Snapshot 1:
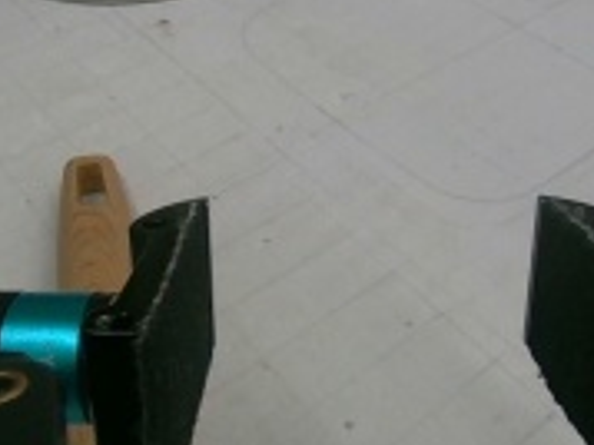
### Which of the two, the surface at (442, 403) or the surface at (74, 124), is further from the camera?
the surface at (74, 124)

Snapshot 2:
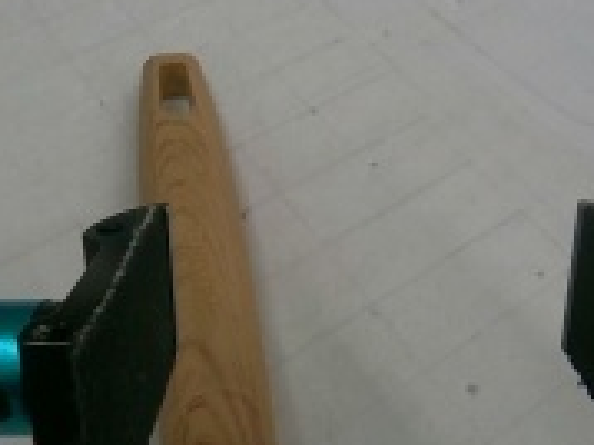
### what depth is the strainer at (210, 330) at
0.147 metres

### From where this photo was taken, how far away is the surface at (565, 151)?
0.194 metres

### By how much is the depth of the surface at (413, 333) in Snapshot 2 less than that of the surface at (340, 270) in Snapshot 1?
0.051 metres

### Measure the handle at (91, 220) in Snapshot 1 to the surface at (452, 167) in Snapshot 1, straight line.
0.119 metres

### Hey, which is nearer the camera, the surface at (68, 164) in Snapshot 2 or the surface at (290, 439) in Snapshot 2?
the surface at (290, 439) in Snapshot 2

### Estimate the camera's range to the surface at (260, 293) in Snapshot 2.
0.168 metres

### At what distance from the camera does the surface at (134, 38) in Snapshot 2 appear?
0.220 metres

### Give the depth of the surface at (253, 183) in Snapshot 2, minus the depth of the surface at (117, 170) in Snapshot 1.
-0.045 metres

